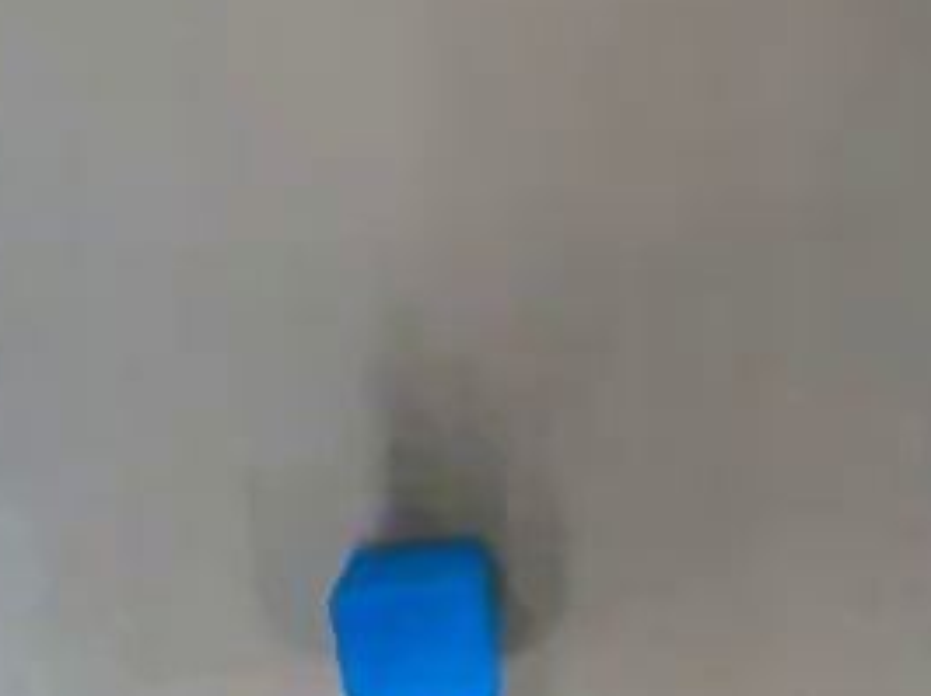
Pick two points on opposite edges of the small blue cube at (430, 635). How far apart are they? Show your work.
True span: about 2.1 cm
Endpoints: (336, 643), (500, 630)
Span in pixels = sqrt((500 - 336)^2 + (643 - 630)^2) = 165 px
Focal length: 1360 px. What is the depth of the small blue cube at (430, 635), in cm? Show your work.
Distance from the camera = focal length * true span / span in pixels = 1360 * 2.1 / 165 = 17.3 cm
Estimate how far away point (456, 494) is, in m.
0.195
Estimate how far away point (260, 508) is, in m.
0.194
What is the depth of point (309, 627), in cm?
19.6
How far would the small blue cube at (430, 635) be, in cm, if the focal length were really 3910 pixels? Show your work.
Distance from the camera = focal length * true span / span in pixels = 3910 * 2.1 / 165 = 49.8 cm
